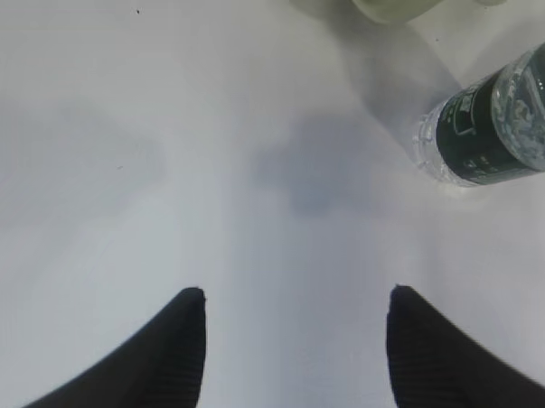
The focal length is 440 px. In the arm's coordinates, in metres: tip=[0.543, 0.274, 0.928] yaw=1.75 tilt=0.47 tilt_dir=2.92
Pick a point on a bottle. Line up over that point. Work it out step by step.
Bottle: pixel (506, 118)
Going straight down, the gripper lands at: (247, 271)
Error right in the picture ≈ 0.104 m
Error up in the picture ≈ 0.075 m
Picture right, in the arm's axes = (cos(yaw), sin(yaw)) = (cos(1.75), sin(1.75)) = (-0.178, 0.984)
Picture up, in the arm's axes = (-sin(yaw), cos(yaw)) = (-0.984, -0.178)
Move = error right × picture right + error up × picture up = 0.104 × (-0.178, 0.984) + 0.075 × (-0.984, -0.178) = (-0.092, 0.089) m
Target = tip + move = (0.543, 0.274) + (-0.092, 0.089) = (0.451, 0.363) m
Distance to move = √((-0.092)² + 0.089²) = 0.128 m
Lined up already (within 0.02 m)? 0.128 ≥ 0.02, so no
